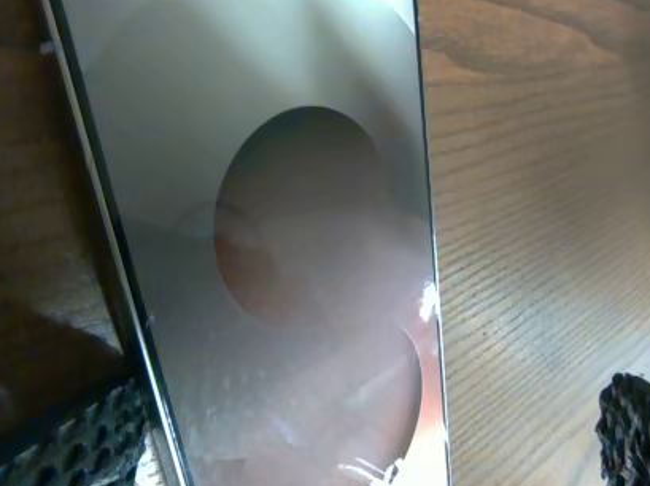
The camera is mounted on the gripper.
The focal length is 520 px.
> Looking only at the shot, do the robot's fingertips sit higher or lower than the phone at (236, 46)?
Lower
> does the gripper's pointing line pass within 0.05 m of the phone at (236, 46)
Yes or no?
No
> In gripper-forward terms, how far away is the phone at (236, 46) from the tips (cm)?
About 2.3 cm
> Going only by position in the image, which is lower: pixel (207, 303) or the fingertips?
The fingertips
